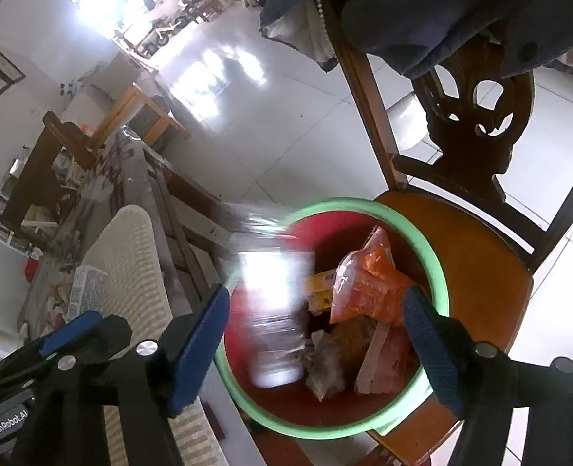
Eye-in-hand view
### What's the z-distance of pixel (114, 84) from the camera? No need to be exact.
2.6 m from the camera.

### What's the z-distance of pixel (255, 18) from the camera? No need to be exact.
2.7 m from the camera.

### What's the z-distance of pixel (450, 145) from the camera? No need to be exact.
0.4 m from the camera.

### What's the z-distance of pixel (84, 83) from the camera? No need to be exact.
2.6 m from the camera.

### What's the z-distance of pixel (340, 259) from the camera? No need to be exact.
0.4 m from the camera.

